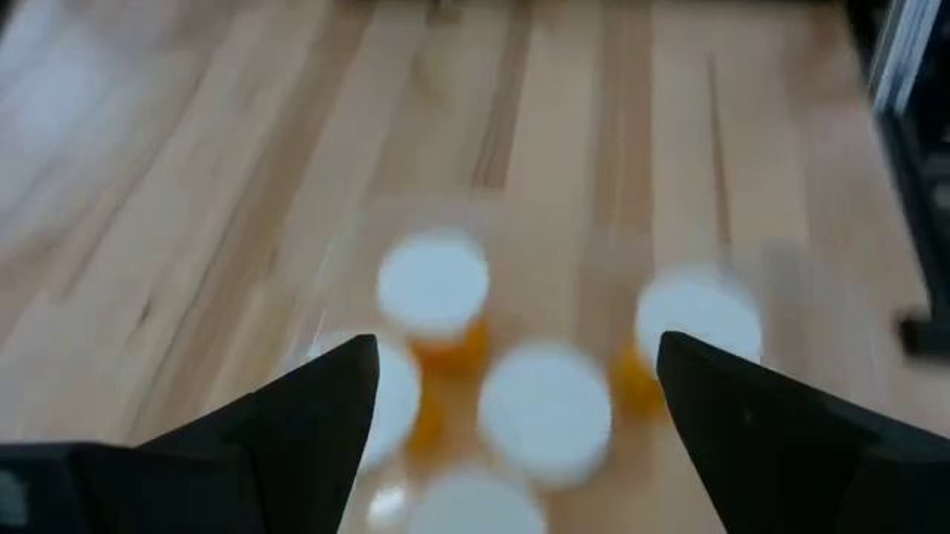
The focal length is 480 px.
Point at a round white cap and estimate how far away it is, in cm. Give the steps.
Location: (469, 505)
Edges: (419, 502), (535, 502)
Size in pixels = 535 - 419 = 116 px
True size: about 3.7 cm
Distance from the camera = focal length * true size / size in pixels = 480 * 3.7 / 116 = 15.3 cm
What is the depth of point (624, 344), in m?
0.25
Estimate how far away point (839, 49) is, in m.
0.35
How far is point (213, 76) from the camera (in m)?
0.37
